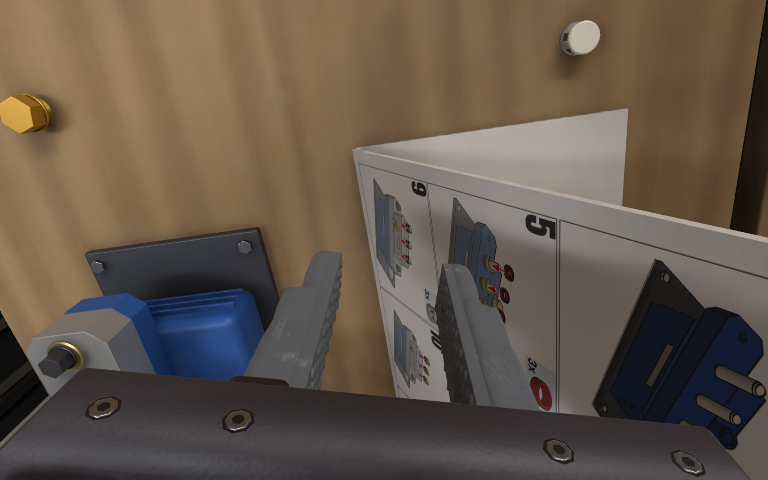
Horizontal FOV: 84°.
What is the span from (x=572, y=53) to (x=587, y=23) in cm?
1.9

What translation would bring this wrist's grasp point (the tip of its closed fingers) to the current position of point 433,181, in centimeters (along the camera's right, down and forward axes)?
(2.4, -4.6, 6.2)

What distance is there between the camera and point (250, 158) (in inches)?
12.51

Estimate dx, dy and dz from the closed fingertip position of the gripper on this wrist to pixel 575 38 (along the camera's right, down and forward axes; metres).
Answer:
(0.117, -0.140, 0.102)

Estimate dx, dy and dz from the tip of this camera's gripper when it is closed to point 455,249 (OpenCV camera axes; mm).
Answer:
(36, -10, 64)

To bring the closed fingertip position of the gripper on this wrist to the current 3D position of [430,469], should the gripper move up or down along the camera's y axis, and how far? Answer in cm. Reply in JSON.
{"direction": "down", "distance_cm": 1.8}

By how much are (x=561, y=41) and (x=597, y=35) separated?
22 millimetres

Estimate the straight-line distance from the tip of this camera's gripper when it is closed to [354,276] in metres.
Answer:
0.19

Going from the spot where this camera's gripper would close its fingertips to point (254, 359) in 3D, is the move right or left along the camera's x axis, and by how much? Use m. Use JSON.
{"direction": "left", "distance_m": 0.032}

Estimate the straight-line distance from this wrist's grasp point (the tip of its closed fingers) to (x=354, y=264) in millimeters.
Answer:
188

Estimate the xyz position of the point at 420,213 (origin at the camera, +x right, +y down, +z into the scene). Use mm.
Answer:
(21, -15, 248)

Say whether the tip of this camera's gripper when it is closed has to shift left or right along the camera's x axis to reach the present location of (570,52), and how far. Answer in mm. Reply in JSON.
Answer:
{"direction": "right", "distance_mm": 120}

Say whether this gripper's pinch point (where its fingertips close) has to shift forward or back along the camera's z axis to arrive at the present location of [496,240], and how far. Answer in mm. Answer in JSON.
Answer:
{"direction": "forward", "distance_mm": 31}

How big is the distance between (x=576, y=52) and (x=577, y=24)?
16 mm

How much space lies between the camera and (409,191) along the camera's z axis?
0.826ft

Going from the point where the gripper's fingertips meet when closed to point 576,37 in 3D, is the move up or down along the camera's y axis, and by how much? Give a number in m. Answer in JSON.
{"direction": "up", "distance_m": 0.141}

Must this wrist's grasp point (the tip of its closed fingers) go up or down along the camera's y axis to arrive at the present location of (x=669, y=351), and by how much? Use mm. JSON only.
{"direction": "down", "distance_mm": 20}

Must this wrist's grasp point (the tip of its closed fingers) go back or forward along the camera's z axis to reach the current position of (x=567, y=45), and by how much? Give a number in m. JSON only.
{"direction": "forward", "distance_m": 0.108}

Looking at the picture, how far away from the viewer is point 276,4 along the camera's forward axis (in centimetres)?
27.8

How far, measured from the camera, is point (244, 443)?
0.06m
